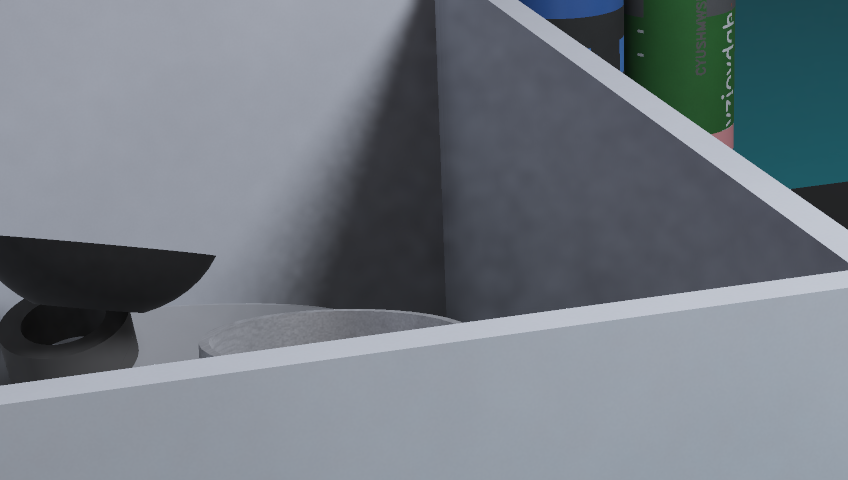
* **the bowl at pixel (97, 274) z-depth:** 699 mm
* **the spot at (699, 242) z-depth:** 572 mm
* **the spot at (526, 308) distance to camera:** 752 mm
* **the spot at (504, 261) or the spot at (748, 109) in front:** the spot at (504, 261)
